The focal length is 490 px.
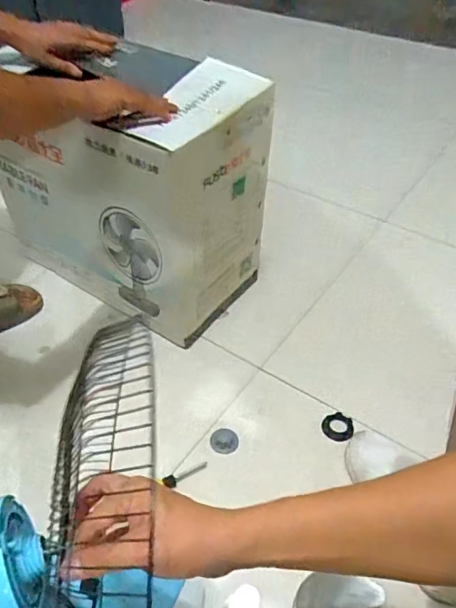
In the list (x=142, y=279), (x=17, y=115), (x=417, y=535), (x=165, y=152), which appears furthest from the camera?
(x=142, y=279)

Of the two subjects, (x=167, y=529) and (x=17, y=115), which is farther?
(x=17, y=115)

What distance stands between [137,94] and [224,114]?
0.455ft

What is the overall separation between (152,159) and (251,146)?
0.759 feet

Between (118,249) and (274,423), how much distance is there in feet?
1.49

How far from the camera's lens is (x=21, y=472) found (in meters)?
0.84

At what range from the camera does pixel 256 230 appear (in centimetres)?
106.3

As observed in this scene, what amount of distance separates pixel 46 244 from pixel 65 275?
0.275ft

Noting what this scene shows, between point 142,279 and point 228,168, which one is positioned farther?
point 142,279

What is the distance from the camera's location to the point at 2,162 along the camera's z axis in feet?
3.40

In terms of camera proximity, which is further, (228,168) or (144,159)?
(228,168)

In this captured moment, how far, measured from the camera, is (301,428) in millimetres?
922

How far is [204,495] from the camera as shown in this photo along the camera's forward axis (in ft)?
2.63

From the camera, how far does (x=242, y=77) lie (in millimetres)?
902

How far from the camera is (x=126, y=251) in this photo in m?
0.97

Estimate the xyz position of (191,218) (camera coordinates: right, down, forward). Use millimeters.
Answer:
(-68, -149, 908)

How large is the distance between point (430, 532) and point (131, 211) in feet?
2.29

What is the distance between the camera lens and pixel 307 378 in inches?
39.25

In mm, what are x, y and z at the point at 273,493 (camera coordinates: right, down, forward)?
(80, 327, 822)

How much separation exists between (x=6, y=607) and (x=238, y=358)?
2.399 feet

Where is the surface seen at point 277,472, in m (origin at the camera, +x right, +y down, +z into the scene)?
(0.088, 0.299, 0.853)

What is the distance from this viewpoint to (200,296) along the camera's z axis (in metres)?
1.01

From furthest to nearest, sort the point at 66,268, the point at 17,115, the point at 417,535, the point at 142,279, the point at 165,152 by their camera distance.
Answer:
the point at 66,268 > the point at 142,279 > the point at 17,115 > the point at 165,152 > the point at 417,535
